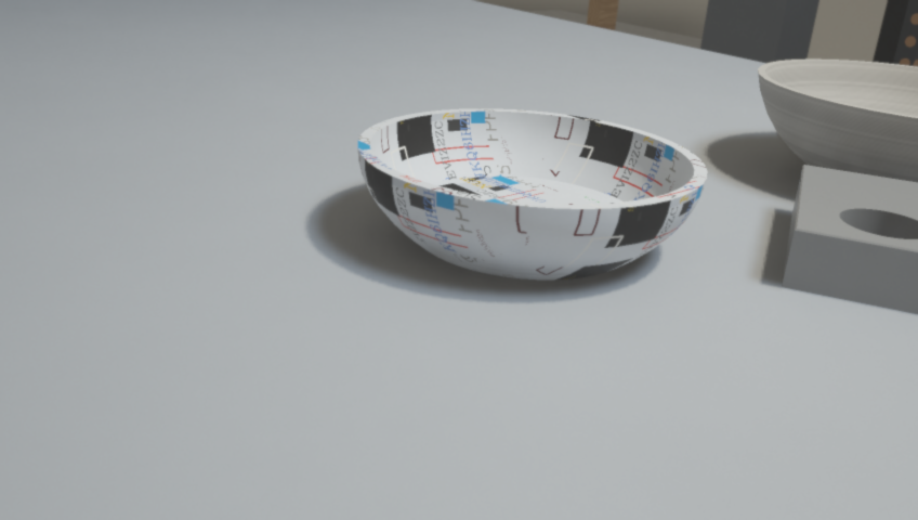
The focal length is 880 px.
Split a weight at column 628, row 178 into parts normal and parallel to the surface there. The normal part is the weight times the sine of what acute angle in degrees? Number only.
34
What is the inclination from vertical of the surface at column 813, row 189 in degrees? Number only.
90
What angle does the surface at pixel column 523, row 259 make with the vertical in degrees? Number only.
39
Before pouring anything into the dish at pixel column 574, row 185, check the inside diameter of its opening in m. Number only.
0.103
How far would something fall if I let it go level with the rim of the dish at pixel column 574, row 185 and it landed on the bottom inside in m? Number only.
0.022
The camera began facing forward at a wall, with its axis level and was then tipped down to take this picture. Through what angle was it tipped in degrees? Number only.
23
